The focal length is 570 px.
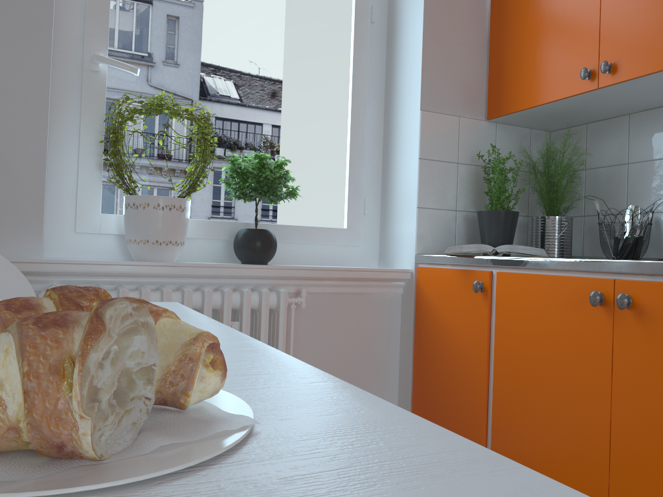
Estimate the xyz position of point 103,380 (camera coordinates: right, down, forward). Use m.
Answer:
(-0.07, 0.05, 0.20)

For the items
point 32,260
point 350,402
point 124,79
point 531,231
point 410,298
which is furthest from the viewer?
point 531,231

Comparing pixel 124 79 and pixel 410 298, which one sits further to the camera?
pixel 410 298

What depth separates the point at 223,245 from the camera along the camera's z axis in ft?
7.03

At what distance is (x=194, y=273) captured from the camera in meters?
1.86

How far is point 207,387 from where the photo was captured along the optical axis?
10.3 inches

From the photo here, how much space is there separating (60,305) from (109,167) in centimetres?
183

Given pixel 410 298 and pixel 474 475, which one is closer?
pixel 474 475

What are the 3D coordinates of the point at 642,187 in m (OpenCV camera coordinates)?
(1.18, -0.20, 2.07)

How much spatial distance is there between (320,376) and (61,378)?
8.0 inches

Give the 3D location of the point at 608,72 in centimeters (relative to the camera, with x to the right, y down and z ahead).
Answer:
(92, -53, 180)

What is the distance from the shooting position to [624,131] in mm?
2143

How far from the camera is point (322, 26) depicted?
2300 millimetres

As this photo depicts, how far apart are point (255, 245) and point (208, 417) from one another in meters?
1.72

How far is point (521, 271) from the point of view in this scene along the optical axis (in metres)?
1.70

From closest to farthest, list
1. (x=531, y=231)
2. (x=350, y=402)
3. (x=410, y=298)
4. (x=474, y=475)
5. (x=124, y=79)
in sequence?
(x=474, y=475), (x=350, y=402), (x=124, y=79), (x=410, y=298), (x=531, y=231)

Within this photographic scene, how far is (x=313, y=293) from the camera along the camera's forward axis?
2094 millimetres

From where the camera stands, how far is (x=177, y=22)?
206 cm

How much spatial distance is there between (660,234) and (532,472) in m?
2.11

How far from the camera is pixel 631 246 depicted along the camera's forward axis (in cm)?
193

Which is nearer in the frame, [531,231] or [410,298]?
[410,298]

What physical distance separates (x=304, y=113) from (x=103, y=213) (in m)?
0.85

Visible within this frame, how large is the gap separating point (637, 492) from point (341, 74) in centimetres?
174
